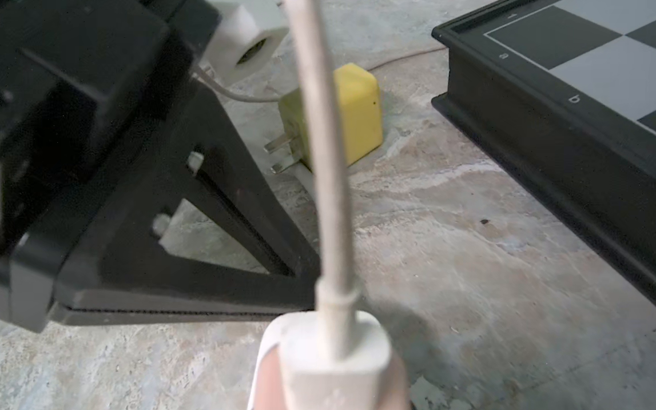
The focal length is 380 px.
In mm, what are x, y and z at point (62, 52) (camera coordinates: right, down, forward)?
(-56, -30, 80)

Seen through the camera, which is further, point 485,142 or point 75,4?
point 485,142

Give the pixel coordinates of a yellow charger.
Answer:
[348, 116]

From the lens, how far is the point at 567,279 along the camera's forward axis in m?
0.143

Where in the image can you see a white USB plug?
(332, 374)

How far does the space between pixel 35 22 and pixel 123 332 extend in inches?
4.83

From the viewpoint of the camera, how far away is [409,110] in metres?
0.219

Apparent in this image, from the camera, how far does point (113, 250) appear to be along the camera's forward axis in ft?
0.310

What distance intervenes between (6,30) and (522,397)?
161mm

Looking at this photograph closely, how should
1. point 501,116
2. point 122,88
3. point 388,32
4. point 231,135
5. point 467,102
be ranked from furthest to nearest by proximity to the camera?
point 388,32 → point 467,102 → point 501,116 → point 231,135 → point 122,88

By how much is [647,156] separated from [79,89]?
0.157 meters

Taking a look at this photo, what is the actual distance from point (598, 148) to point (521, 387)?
0.256 feet

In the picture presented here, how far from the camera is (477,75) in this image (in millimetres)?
177

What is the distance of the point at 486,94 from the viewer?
0.576 ft

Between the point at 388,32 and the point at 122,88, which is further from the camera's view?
the point at 388,32

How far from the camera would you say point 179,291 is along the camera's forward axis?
107 millimetres

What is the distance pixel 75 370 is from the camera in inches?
6.15

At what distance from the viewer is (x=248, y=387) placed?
0.139 metres

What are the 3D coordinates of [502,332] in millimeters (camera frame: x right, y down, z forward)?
(61, 41, 135)
